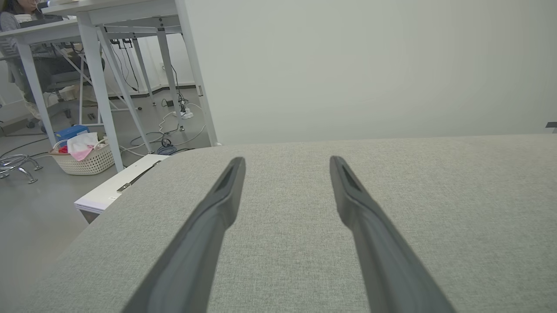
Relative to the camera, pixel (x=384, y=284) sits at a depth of 2.2 inches.
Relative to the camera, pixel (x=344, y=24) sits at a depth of 22.9 inches.
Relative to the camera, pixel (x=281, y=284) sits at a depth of 8.5 inches.
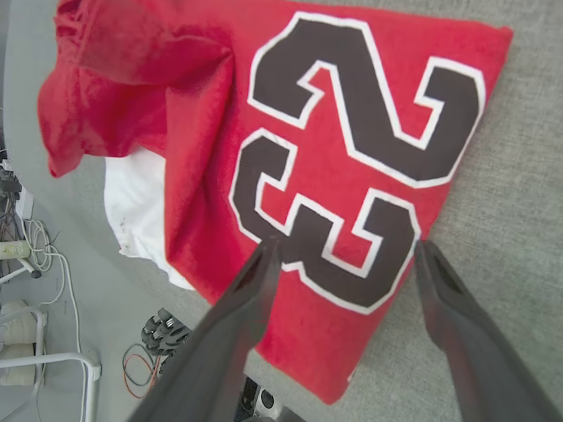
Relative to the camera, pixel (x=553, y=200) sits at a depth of 3.8 inches.
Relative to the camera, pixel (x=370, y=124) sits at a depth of 4.5 inches.
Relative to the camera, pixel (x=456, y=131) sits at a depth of 4.0 inches.
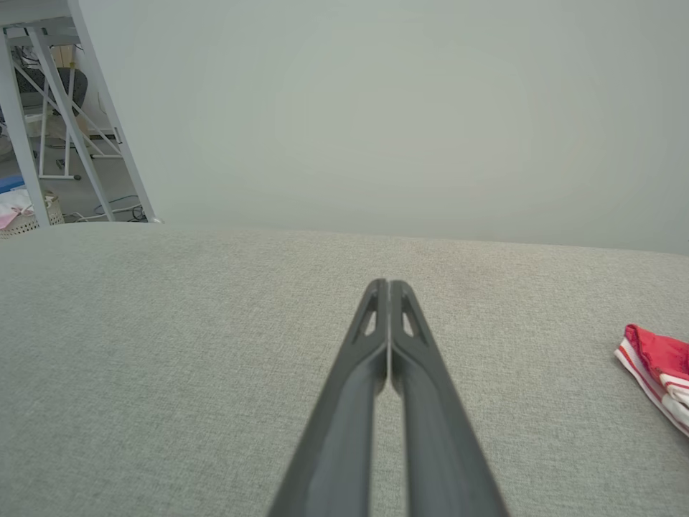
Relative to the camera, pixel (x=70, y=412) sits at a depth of 10.5 inches.
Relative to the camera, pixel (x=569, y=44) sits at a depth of 19.4 inches.
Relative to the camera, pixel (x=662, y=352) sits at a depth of 9.2 inches.
